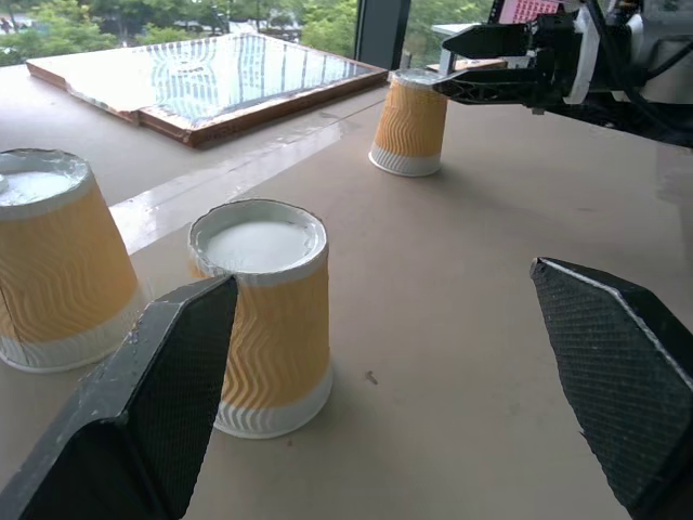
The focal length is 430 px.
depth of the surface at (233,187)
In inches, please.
14.4in
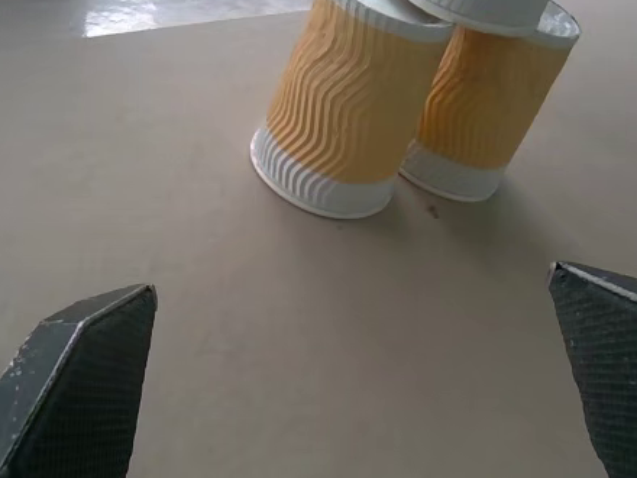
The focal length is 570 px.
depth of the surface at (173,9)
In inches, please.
13.5in
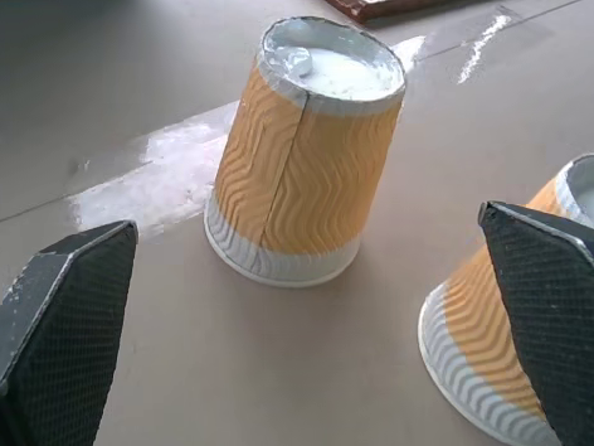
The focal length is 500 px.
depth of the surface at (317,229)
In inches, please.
7.4in
